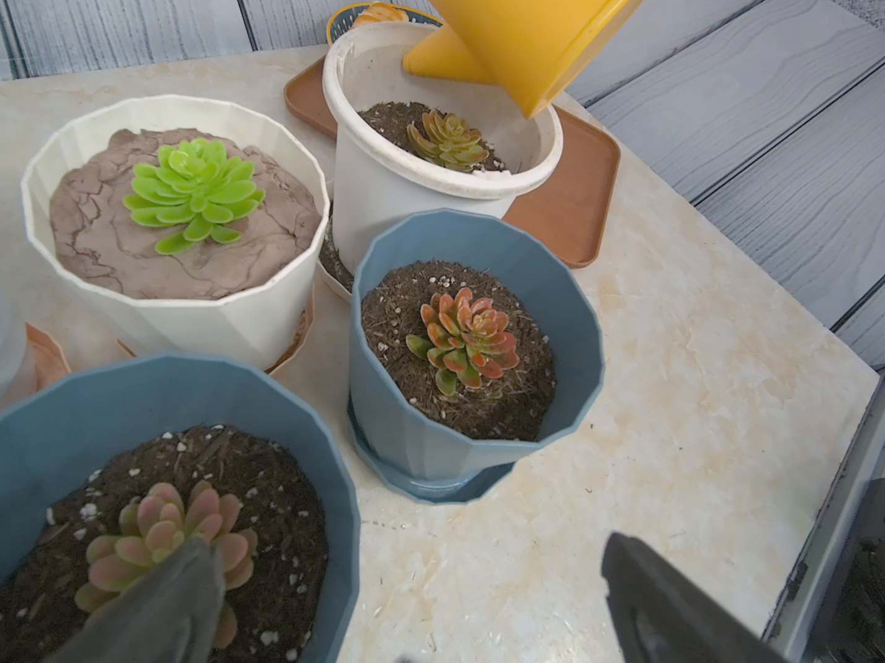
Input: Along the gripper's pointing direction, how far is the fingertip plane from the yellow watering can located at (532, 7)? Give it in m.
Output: 0.175 m
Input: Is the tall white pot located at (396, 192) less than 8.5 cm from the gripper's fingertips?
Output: No
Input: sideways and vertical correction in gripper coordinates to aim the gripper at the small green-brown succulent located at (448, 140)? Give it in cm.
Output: Right by 3.6 cm, then up by 5.8 cm
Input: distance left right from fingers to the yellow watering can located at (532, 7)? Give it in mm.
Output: Right by 63 mm
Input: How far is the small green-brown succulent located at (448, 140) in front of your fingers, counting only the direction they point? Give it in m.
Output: 0.259 m
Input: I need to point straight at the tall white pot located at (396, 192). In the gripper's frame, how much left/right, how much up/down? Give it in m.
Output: Left by 0.002 m, then up by 0.035 m
